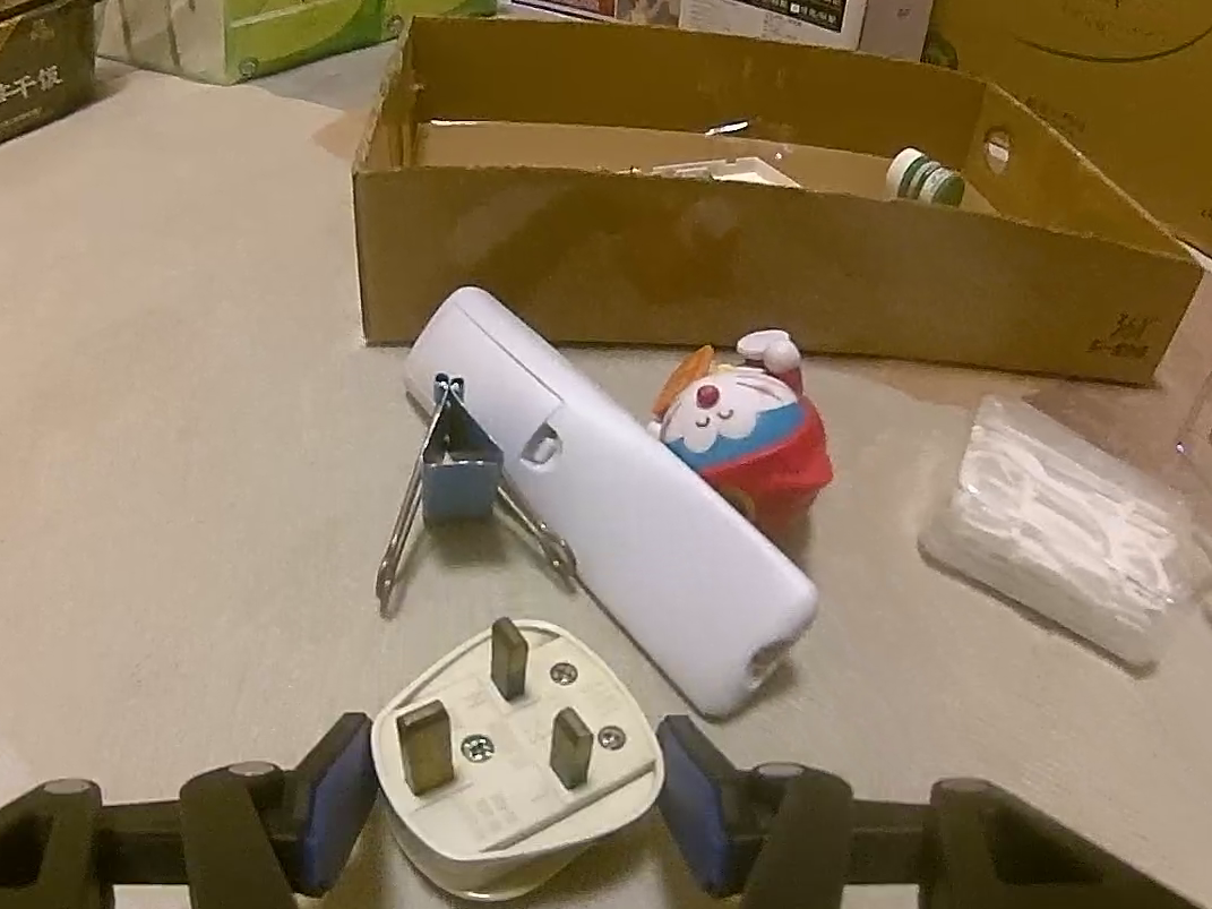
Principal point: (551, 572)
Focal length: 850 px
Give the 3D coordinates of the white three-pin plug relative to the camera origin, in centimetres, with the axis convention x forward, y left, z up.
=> (14.4, 0.1, -4.1)
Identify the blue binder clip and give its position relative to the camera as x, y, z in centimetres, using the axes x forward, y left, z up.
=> (20.3, 1.4, 1.0)
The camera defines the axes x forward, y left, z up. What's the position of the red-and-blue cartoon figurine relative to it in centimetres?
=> (19.8, -5.6, 2.4)
